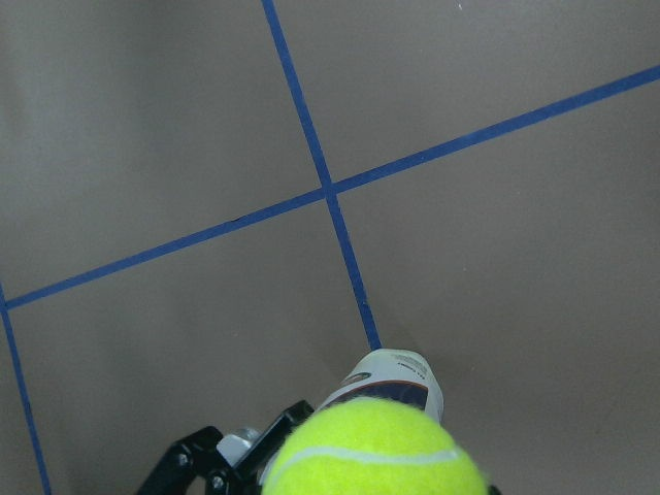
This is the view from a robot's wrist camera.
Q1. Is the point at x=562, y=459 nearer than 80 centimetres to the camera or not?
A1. Yes

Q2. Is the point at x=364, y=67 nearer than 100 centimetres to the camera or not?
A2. Yes

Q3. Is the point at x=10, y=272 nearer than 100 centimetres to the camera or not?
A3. Yes

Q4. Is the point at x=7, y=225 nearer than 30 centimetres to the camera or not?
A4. No

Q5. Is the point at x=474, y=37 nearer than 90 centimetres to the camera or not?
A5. Yes

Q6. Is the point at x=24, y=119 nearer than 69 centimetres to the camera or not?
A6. Yes

